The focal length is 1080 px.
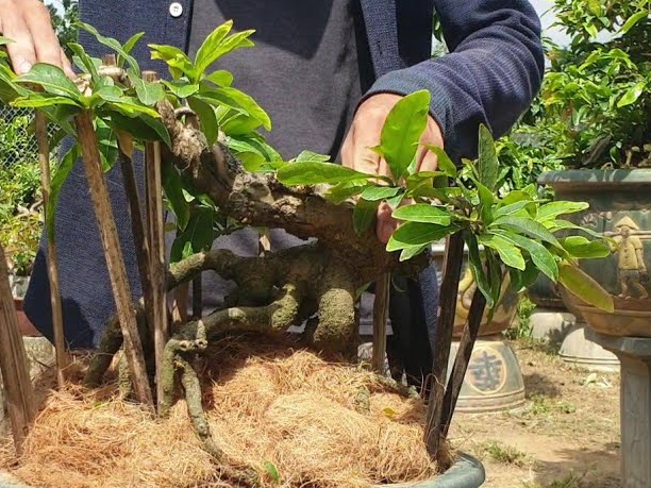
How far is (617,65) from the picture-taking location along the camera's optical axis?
4.28m

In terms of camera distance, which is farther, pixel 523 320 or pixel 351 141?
pixel 523 320

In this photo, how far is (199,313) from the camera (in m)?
1.34

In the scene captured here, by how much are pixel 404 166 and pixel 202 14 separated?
0.58 metres

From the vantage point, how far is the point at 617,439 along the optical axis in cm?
600

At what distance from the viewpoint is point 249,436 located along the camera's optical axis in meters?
1.12

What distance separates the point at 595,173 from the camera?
4.05 m

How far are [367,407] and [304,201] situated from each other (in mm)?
242

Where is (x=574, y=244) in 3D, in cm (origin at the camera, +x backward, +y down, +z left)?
(-122, 0, -27)

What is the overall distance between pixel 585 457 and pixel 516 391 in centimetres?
113

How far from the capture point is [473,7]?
1545mm

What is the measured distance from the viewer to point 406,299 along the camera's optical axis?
1.50 metres

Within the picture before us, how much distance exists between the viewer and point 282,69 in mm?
1589

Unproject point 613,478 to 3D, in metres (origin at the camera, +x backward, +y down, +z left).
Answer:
(-5.20, 1.11, -1.35)

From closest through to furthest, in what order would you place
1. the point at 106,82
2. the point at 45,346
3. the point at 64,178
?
the point at 106,82, the point at 64,178, the point at 45,346

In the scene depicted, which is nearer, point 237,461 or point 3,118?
point 237,461

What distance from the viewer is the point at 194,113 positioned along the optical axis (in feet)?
3.72

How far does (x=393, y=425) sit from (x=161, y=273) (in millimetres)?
304

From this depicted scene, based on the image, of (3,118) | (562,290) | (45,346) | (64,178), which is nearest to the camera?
(64,178)

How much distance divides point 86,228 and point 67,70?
487mm

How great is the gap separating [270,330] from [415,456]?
0.76ft

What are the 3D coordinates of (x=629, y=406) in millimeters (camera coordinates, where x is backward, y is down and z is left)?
(-4305, 635, -1172)

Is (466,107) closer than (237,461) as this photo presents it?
No
